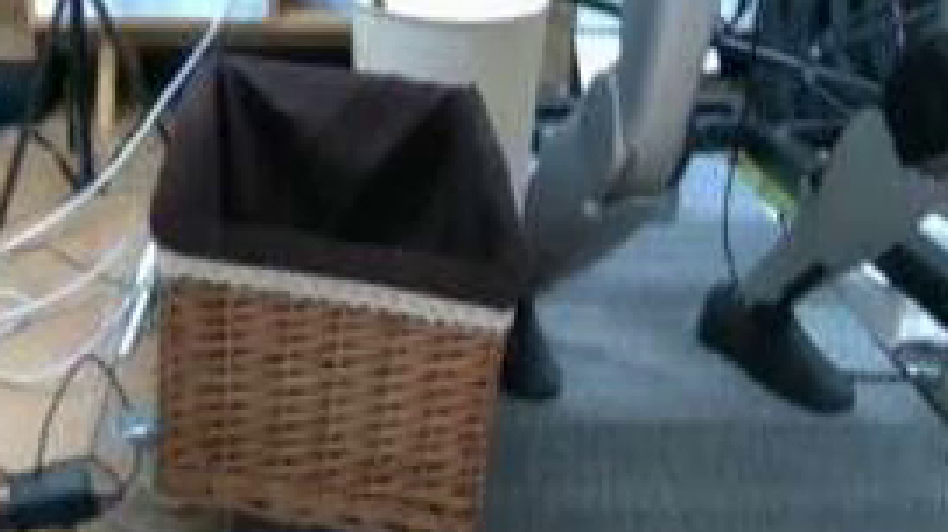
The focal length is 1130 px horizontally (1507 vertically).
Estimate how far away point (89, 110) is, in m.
2.284
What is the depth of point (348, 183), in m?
1.289
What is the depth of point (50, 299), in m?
1.666
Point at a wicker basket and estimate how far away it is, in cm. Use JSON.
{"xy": [327, 400], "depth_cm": 96.1}
